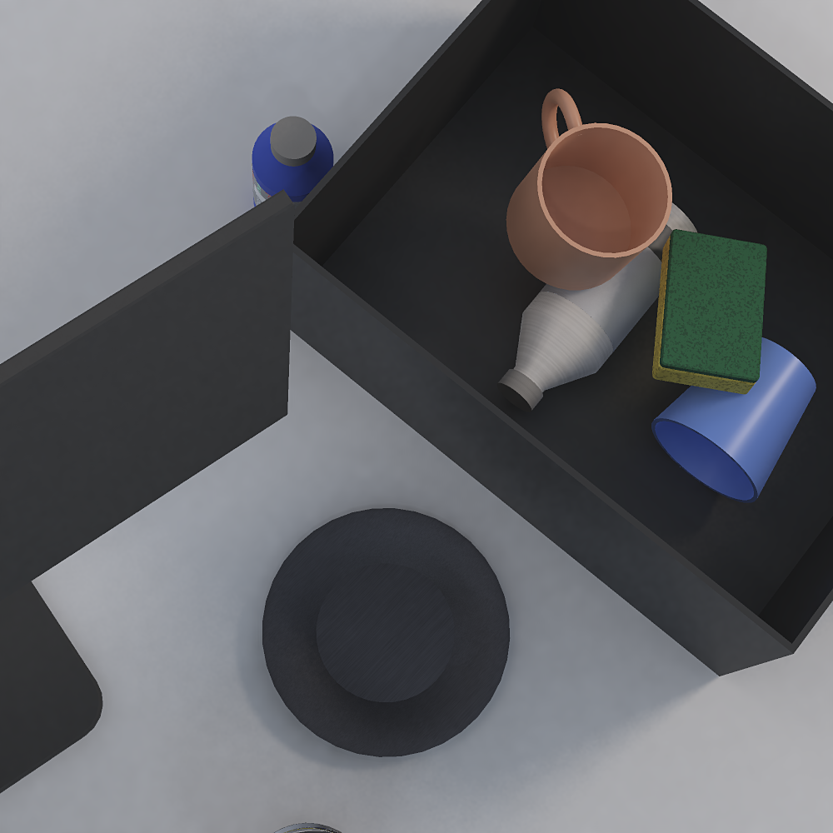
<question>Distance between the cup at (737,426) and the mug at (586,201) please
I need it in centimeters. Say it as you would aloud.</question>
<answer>eighteen centimetres</answer>
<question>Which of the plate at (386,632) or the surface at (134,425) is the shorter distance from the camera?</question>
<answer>the surface at (134,425)</answer>
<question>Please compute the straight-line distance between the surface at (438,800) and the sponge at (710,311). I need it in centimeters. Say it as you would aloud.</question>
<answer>thirty-seven centimetres</answer>
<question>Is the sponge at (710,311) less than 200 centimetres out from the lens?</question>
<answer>yes</answer>
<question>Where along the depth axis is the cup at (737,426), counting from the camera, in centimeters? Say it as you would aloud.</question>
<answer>one hundred eleven centimetres</answer>
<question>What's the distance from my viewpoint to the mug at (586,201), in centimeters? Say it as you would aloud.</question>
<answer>one hundred fifteen centimetres</answer>
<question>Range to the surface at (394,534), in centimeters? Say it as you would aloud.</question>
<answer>one hundred fifteen centimetres</answer>
